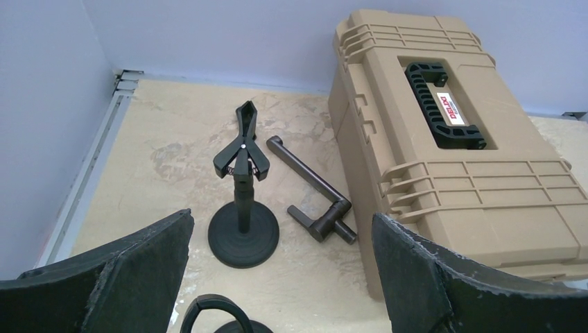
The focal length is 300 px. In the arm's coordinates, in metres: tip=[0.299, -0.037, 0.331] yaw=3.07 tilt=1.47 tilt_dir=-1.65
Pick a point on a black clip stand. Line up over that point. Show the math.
Black clip stand: pixel (243, 208)
Where the gripper would land: (260, 323)
Gap right in the image ≈ -0.034 m
Gap up in the image ≈ 0.114 m
Image right, in the arm's axes = (cos(yaw), sin(yaw)) = (cos(3.07), sin(3.07)) = (-0.997, 0.072)
Image up, in the arm's axes = (-sin(yaw), cos(yaw)) = (-0.072, -0.997)
Move = gap right × image right + gap up × image up = -0.034 × (-0.997, 0.072) + 0.114 × (-0.072, -0.997) = (0.026, -0.116) m
Goal = tip + move = (0.299, -0.037) + (0.026, -0.116) = (0.325, -0.153) m
Length of the move = √(0.026² + (-0.116)²) = 0.119 m
Already lined up (within 0.02 m)? 0.119 ≥ 0.02, so no
